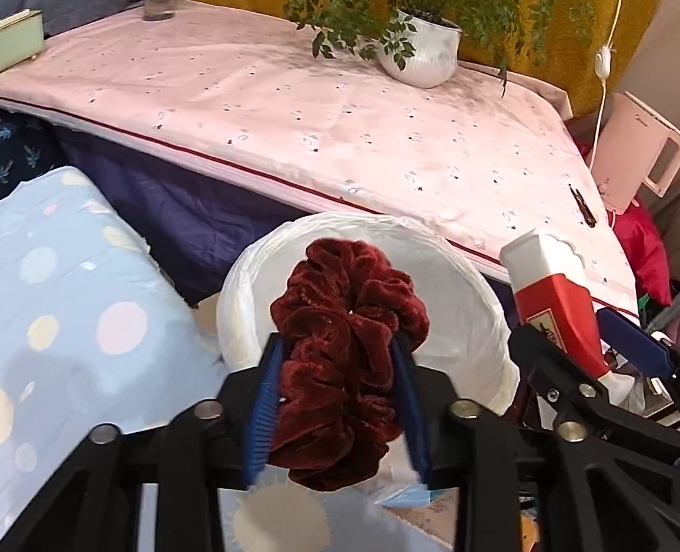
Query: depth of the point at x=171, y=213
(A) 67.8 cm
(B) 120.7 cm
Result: A
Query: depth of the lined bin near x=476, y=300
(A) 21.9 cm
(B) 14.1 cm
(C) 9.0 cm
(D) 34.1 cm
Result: D
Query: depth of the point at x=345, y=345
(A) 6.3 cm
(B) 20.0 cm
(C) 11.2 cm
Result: C
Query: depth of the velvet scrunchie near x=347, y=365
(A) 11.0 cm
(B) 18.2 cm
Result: A
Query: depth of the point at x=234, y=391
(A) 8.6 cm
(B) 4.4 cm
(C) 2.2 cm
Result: A
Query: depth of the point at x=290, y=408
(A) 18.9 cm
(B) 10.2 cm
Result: B
